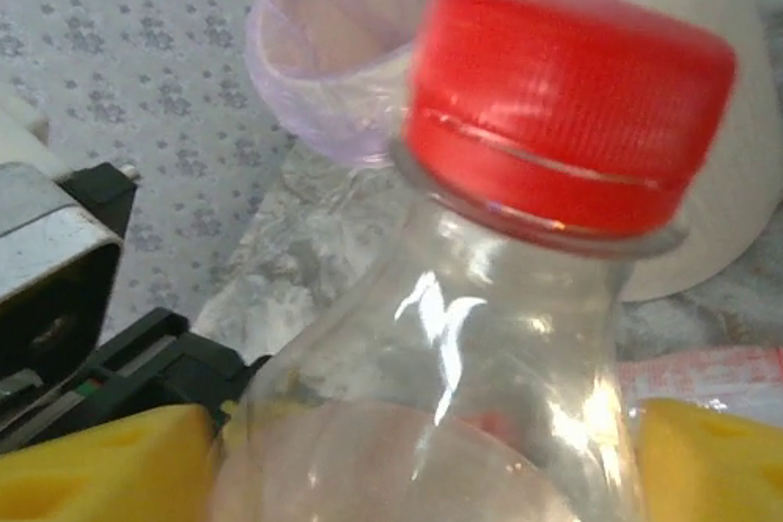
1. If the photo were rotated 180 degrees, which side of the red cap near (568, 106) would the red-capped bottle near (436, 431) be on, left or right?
right
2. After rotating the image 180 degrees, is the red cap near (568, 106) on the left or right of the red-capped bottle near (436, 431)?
left
